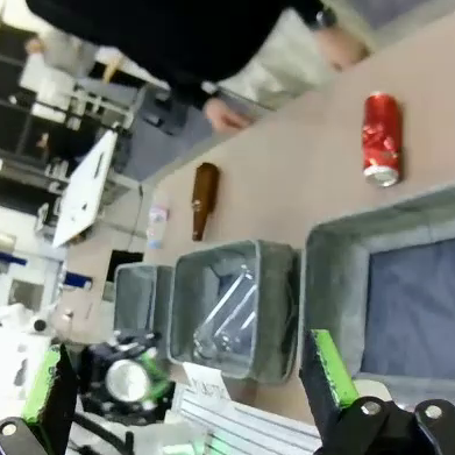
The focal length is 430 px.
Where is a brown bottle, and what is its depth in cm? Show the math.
Location: (206, 175)
Endpoints: (198, 239), (208, 163)
Size in pixels = √((208 - 198)² + (239 - 163)²) = 77 px
Actual size ≈ 18.6 cm
Depth = focal length · actual size / size in pixels = 430 · 18.6 / 77 = 103.9 cm
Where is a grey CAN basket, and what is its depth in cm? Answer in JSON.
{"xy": [201, 271], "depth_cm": 88.9}
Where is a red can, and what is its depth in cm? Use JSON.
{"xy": [382, 118], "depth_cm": 52.7}
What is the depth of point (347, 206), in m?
0.614
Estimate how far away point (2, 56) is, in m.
4.941
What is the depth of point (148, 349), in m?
0.533
